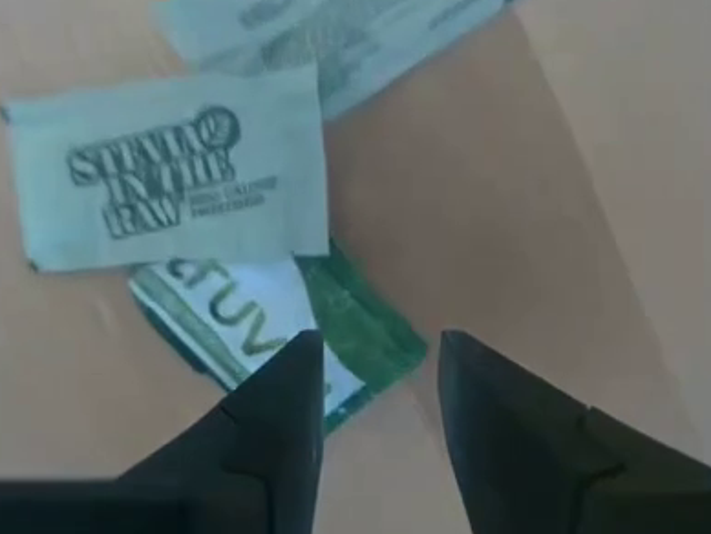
Operator: Tell me the sideways distance I'd have to cover to line up with the pale green packet near (227, 311).
Robot: 2.9 centimeters left.
Operator: I want to know how far the pale green packet near (227, 311) is from the camera.
Robot: 11.5 centimeters.
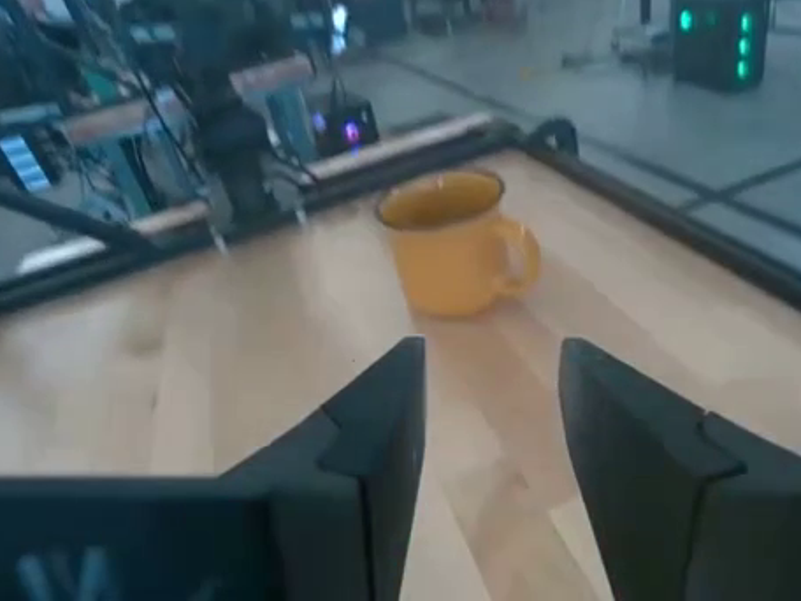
Operator: I want to know how far the mug near (452, 232) is from the camera.
Robot: 43.9 centimeters.
